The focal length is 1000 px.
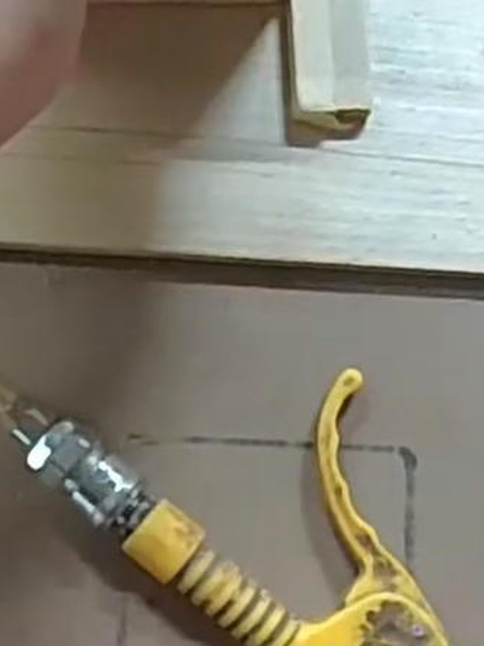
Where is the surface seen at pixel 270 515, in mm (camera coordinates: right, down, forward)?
(10, 66, 340)

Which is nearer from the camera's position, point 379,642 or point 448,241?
point 379,642

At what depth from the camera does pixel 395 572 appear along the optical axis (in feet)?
1.07

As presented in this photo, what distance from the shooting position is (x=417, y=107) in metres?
0.36

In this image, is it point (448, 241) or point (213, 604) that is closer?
point (213, 604)

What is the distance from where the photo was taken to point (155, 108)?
346 mm

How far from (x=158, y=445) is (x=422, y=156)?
0.14 meters

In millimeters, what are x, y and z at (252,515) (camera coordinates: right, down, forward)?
(4, 66, 340)

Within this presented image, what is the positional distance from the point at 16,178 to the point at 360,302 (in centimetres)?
12.4

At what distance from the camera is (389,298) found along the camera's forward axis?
0.35 metres

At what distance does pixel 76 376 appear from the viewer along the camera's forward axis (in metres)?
0.34

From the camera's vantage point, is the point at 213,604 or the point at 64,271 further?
the point at 64,271

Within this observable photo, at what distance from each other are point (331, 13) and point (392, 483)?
16.3 cm

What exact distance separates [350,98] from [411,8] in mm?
46

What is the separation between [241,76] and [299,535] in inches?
6.30

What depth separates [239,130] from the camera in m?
0.35

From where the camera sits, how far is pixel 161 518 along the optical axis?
1.029 feet

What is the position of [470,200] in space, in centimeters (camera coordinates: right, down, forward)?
(8.0, -4.3, 35.6)

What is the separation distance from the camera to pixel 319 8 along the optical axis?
1.154 ft

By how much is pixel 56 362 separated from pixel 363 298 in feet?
0.36

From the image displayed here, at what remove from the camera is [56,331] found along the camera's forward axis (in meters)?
0.34
